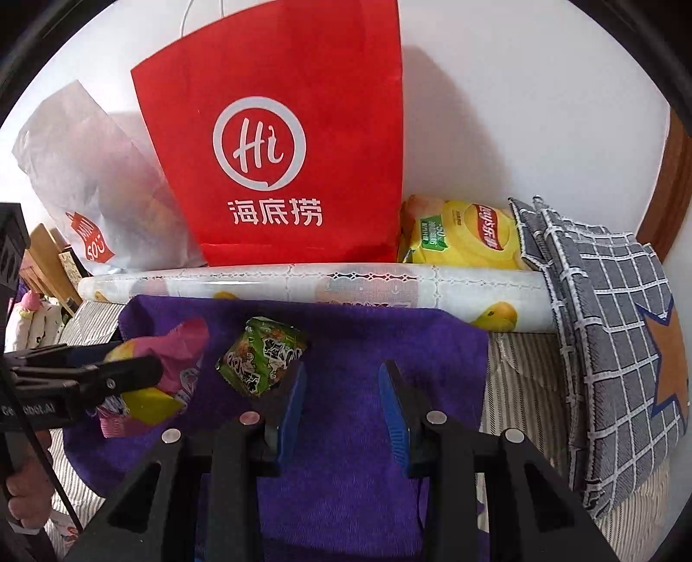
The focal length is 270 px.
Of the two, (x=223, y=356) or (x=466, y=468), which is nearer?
(x=466, y=468)

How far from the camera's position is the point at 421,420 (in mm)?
75

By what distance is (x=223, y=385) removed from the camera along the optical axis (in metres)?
0.202

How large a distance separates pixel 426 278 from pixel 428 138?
6.67 inches

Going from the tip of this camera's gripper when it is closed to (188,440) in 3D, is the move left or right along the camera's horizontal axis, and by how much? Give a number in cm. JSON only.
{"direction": "left", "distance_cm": 5.0}

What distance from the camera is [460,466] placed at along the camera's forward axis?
54 mm

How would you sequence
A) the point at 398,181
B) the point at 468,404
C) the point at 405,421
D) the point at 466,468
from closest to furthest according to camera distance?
the point at 466,468 → the point at 405,421 → the point at 468,404 → the point at 398,181

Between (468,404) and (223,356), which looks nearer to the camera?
(468,404)

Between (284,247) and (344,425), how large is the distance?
0.170m

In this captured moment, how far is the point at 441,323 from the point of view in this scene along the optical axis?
19.4 centimetres

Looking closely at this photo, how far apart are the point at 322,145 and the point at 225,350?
0.190 m

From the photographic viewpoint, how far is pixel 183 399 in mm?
139

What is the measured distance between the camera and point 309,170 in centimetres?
18.7

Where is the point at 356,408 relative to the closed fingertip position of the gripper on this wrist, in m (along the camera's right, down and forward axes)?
(0.009, 0.043, 0.055)

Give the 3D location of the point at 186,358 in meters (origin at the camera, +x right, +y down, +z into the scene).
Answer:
(-0.099, 0.037, 0.146)

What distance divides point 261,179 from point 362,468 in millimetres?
234

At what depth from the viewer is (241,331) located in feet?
0.756

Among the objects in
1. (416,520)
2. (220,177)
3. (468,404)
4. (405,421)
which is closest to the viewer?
(405,421)

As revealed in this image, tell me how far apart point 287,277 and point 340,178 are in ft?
0.301

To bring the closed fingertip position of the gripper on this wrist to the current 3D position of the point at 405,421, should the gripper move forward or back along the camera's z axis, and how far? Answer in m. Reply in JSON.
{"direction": "back", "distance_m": 0.055}

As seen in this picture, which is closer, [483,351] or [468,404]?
[468,404]

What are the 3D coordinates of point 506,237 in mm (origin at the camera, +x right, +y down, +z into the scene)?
(187, -71, 255)

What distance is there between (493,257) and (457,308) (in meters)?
0.094

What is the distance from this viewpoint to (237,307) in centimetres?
22.5

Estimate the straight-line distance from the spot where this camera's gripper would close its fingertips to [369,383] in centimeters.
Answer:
7.5

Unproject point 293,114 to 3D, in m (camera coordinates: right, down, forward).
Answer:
(-0.034, -0.130, 0.151)

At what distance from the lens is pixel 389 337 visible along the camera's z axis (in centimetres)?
20.9
